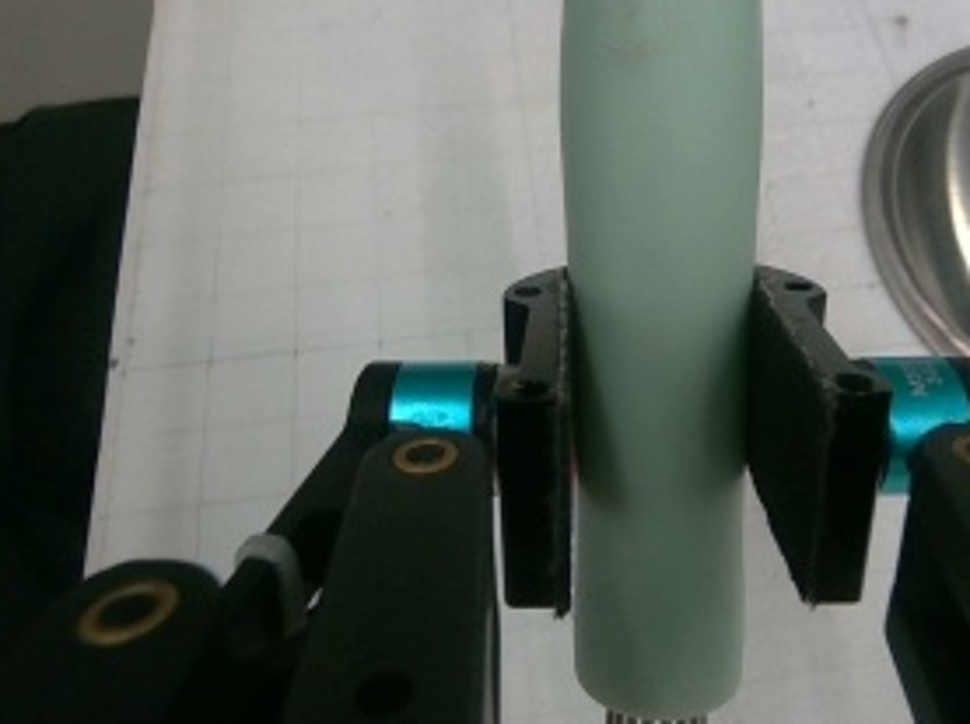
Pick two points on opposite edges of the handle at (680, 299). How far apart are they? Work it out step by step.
True span ≈ 2.0 cm
Opposite edges: (576, 299), (747, 299)
Apparent span = 747 - 576 = 171 px
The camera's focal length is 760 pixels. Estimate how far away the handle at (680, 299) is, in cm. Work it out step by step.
Depth = focal length * true span / apparent span = 760 * 2.0 / 171 = 8.9 cm
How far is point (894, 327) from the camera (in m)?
0.21
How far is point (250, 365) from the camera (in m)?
0.21
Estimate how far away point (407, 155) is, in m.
0.24
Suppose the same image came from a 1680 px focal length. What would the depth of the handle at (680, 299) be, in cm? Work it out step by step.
Depth = focal length * true span / apparent span = 1680 * 2.0 / 171 = 19.6 cm
